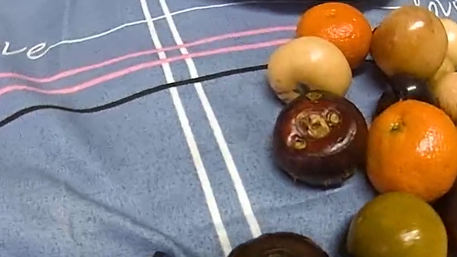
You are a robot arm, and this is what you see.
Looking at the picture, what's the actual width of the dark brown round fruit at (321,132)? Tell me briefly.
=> The dark brown round fruit at (321,132) is approximately 4.0 centimeters in width.
